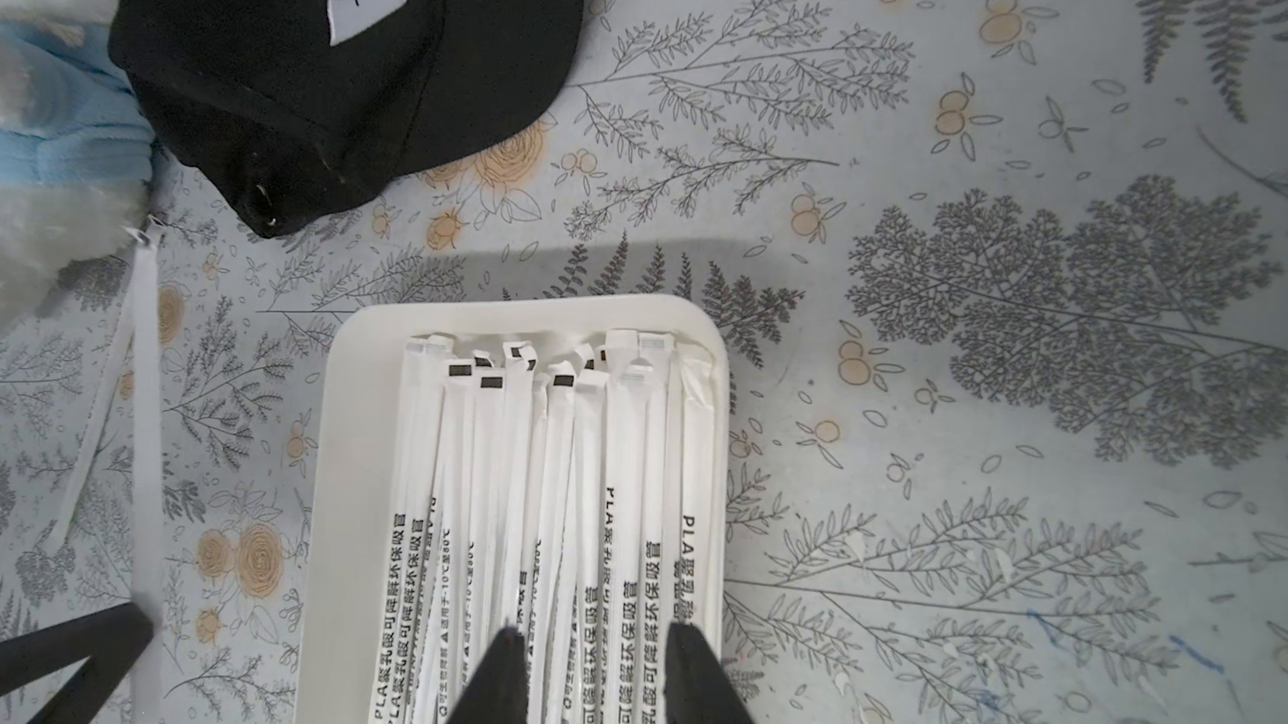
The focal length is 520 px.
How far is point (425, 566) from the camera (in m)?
0.26
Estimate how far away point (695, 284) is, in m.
0.23
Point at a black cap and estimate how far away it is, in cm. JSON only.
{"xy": [310, 93], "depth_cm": 25.1}
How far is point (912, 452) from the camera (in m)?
0.19
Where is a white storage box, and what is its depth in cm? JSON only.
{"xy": [553, 323], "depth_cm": 22.9}
